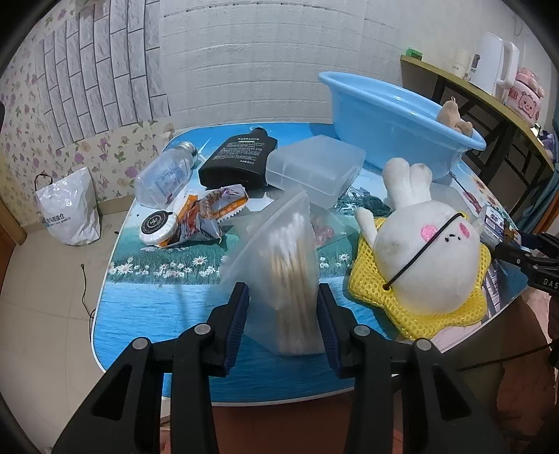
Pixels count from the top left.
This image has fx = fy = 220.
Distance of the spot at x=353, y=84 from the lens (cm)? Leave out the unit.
29.0
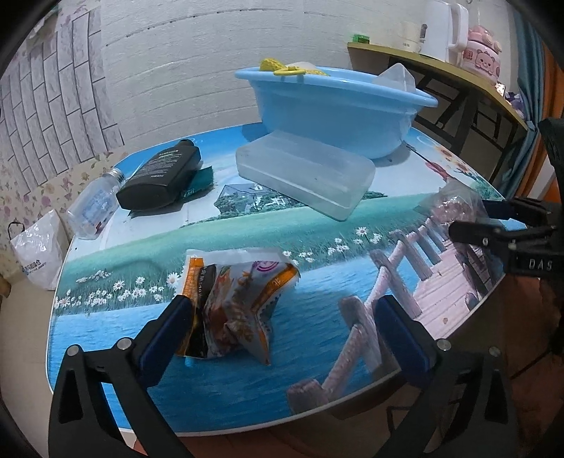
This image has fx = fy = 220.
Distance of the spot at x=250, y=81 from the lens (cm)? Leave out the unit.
18.6
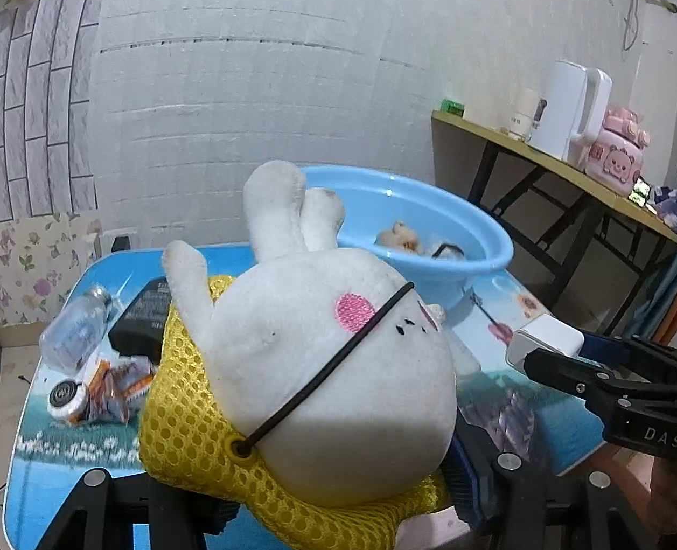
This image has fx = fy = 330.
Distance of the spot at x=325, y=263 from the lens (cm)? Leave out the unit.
8.4
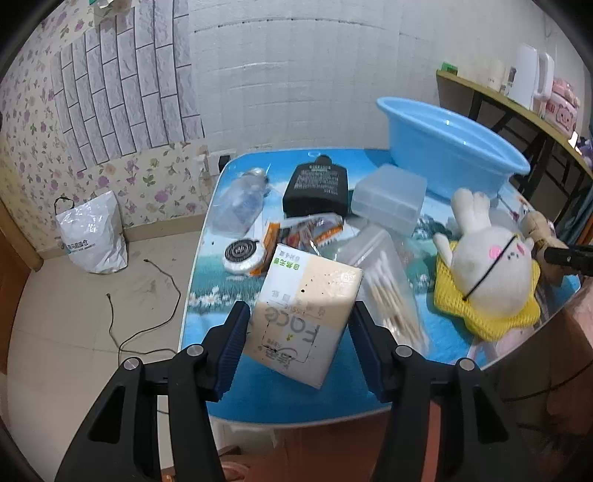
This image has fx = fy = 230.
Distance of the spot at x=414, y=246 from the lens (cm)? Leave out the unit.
20.0
